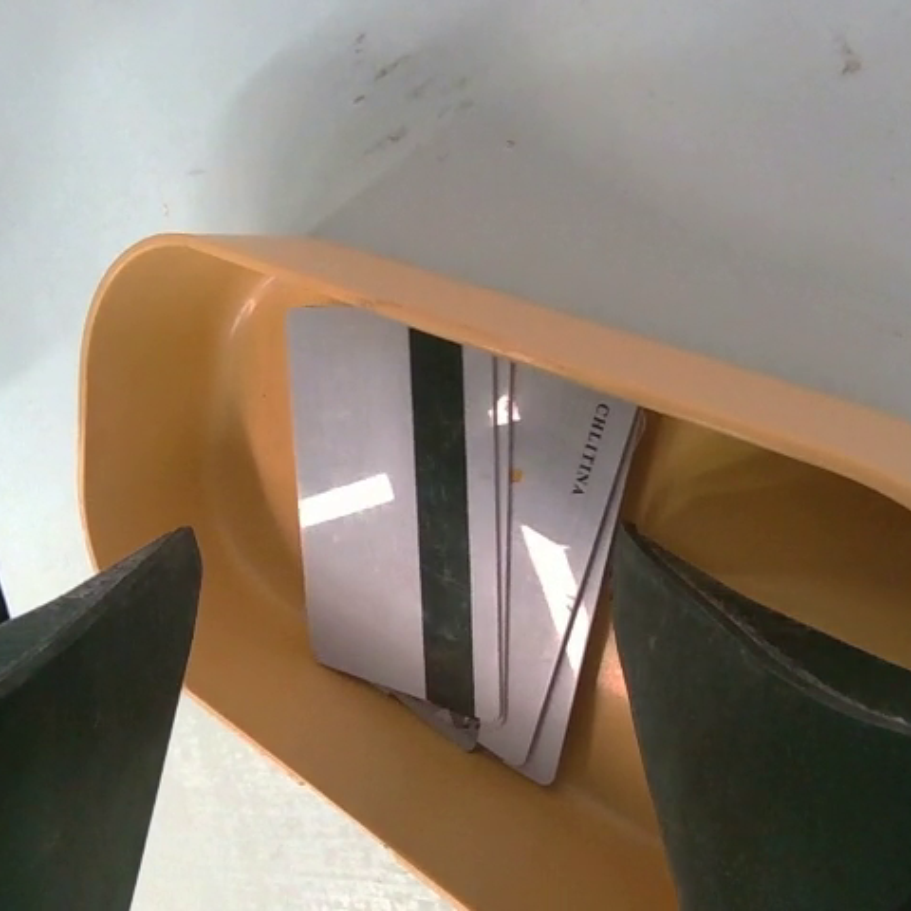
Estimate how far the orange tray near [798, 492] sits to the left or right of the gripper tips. Right 66 mm.
